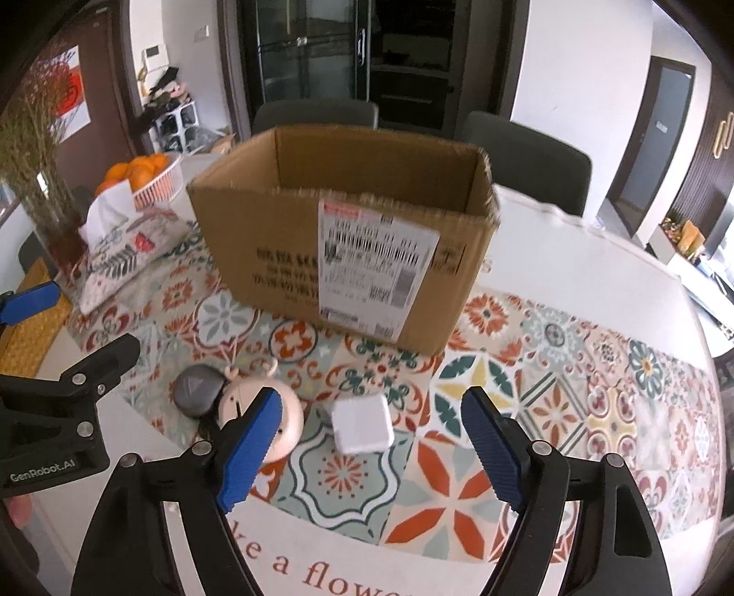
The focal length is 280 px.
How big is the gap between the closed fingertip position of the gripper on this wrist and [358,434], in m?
0.086

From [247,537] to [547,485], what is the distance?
0.750 ft

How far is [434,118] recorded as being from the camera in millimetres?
1813

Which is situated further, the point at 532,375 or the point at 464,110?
the point at 464,110

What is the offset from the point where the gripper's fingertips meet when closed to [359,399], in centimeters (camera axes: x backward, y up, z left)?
(-8.3, -2.8, 1.0)

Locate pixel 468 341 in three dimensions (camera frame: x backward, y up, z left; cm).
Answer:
(-28.0, -2.6, -10.0)

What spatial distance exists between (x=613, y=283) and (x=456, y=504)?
0.431 meters

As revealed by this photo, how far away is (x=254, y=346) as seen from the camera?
0.271 m

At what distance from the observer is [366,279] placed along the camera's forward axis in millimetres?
204

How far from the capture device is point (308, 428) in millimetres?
224

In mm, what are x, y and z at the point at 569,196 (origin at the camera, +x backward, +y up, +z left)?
(-549, 307, -511)

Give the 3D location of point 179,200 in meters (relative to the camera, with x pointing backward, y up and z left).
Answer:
(-0.468, 0.248, 0.411)

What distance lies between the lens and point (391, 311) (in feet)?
0.736

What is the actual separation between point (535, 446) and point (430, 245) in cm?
12.5

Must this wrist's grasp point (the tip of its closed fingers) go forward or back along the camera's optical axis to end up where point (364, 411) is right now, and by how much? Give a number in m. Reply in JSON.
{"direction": "forward", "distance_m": 0.078}

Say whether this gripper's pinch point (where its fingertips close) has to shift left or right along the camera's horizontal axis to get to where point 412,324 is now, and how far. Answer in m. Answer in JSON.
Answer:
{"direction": "right", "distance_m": 0.033}

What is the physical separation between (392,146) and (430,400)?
0.249 m

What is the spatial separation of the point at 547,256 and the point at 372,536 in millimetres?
430

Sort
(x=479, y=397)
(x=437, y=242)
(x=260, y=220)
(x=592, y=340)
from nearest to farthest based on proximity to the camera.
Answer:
(x=479, y=397), (x=437, y=242), (x=260, y=220), (x=592, y=340)

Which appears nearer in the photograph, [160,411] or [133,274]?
[160,411]

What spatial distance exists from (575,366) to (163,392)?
1.495 ft

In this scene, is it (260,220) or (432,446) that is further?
(432,446)

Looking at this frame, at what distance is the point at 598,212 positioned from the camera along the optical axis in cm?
204.1

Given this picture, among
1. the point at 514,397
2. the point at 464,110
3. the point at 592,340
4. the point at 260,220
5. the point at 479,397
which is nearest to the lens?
the point at 479,397

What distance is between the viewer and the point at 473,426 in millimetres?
100

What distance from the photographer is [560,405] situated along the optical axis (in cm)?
23.4

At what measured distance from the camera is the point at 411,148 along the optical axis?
0.805 ft
